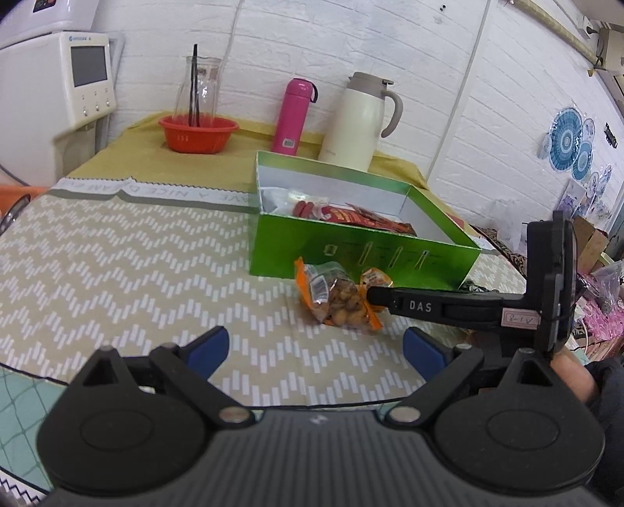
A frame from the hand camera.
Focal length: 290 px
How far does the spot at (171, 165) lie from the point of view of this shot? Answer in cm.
45.5 cm

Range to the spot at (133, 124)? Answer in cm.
57.2 cm

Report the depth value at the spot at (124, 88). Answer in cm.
52.0 cm

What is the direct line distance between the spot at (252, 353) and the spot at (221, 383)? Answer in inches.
1.5 in

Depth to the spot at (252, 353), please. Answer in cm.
20.8 cm

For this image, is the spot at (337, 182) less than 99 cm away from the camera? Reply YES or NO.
YES

